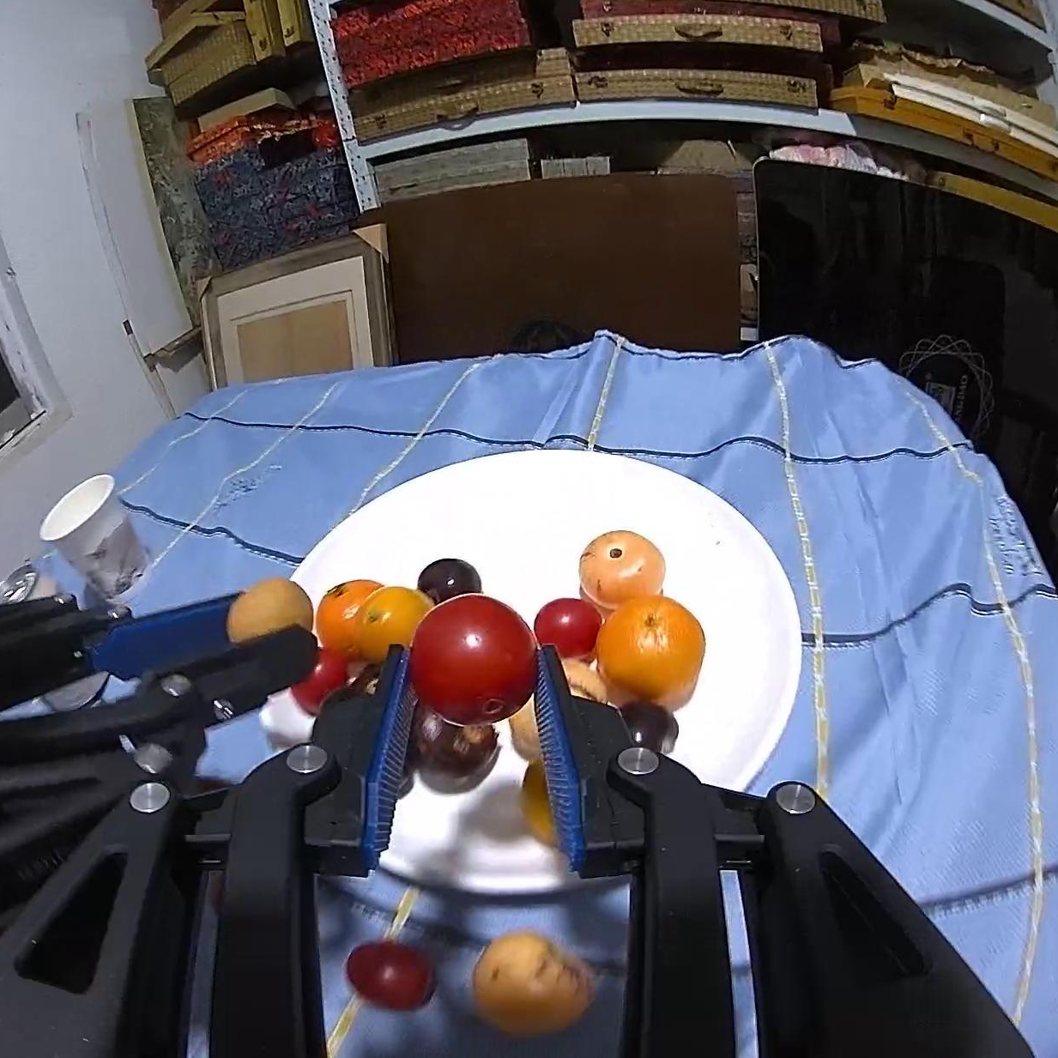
Question: Using a camera frame where z increases straight out from the lens, is the z value of the red tomato at (x=473, y=653) smaller than that of the paper cup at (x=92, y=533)?
Answer: Yes

Question: For a time-of-flight sensor at the lens, would the pale round fruit at (x=273, y=602) or the paper cup return its echo later? Answer the pale round fruit at (x=273, y=602) or the paper cup.
Answer: The paper cup

Question: Horizontally speaking, is the paper cup between the pale round fruit at (x=273, y=602) and the right edge of the image?
Answer: No

Question: Would shifting the paper cup a little to the right in the picture bring it closer to the red tomato at (x=473, y=653) there?
Answer: Yes

Question: If the ratio of the length of the red tomato at (x=473, y=653) to the length of the paper cup were reported as less than 1, would that be an error?
Answer: No

